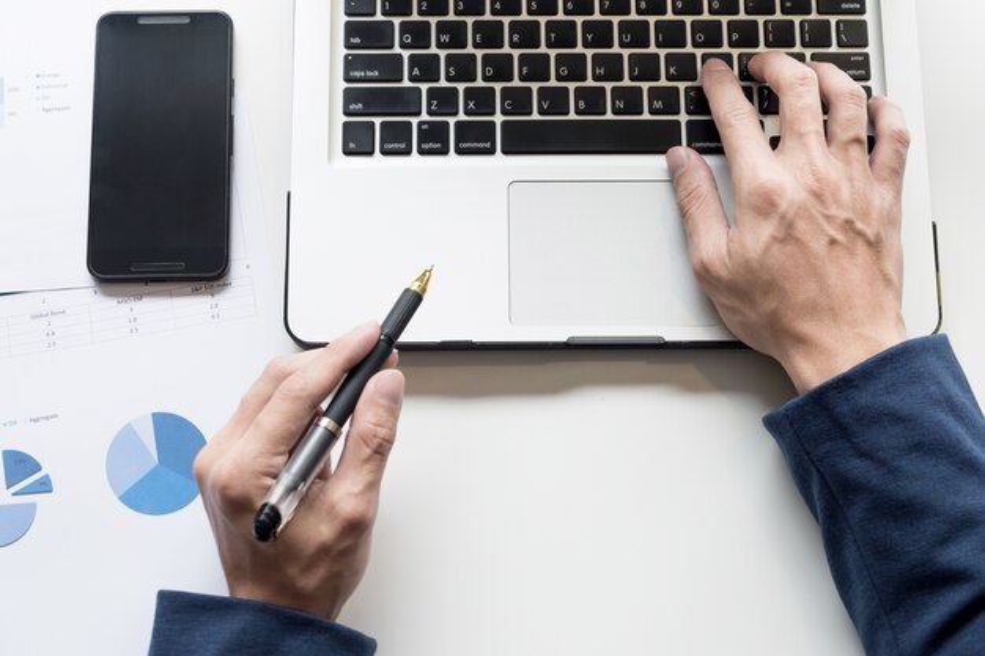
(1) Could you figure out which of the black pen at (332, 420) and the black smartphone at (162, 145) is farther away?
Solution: The black smartphone
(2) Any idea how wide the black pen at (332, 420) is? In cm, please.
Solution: 1.0 cm
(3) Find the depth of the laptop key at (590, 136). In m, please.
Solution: 0.693 m
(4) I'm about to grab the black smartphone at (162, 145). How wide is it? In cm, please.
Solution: 7.4 cm
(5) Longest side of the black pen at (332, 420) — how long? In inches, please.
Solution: 5.7 in
